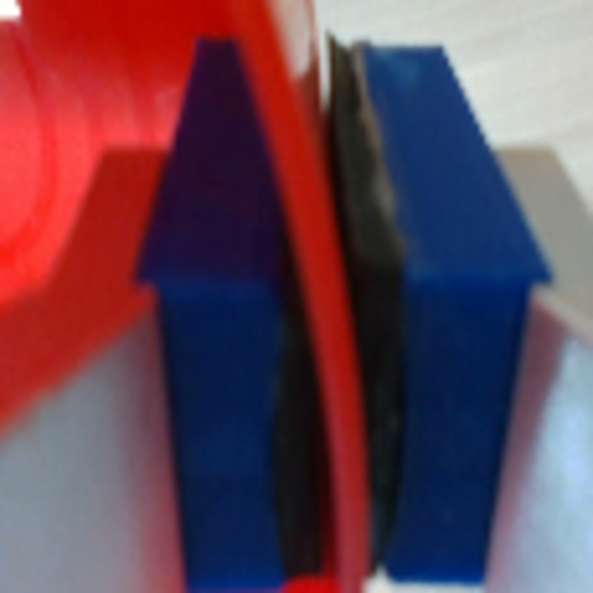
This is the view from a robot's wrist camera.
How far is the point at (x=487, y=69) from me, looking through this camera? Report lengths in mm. ~358 mm.
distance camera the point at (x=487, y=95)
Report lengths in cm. ~36.1 cm.
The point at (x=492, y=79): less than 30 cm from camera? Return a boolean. False
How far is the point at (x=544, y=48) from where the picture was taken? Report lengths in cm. ~35.3 cm.
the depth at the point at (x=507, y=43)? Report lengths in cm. ~35.4 cm.
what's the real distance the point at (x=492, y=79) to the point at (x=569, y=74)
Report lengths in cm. ~4.2 cm.
